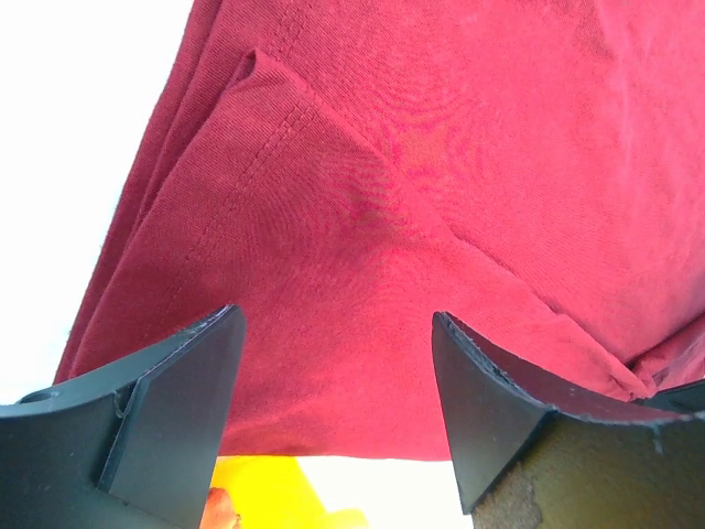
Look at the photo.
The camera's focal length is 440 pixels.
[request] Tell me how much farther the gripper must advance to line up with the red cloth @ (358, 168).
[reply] Roughly 4.8cm.
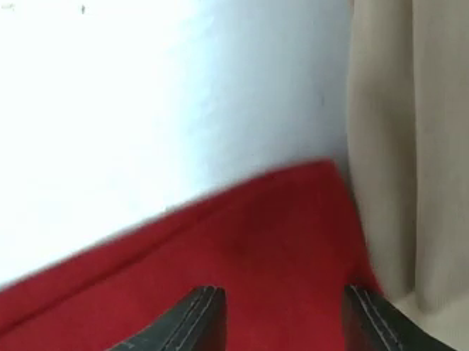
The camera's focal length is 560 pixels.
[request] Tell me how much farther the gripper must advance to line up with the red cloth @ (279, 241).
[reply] Roughly 1.6cm.
